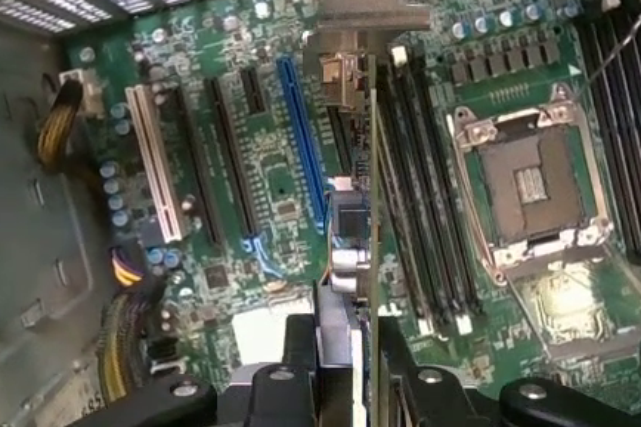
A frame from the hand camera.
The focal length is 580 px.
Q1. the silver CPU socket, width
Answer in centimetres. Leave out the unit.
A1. 7.8

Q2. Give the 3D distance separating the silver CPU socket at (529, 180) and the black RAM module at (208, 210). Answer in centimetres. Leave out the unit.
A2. 17.7

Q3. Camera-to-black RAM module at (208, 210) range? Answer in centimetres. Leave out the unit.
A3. 31.5

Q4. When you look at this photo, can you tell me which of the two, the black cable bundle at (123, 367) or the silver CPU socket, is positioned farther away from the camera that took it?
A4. silver CPU socket

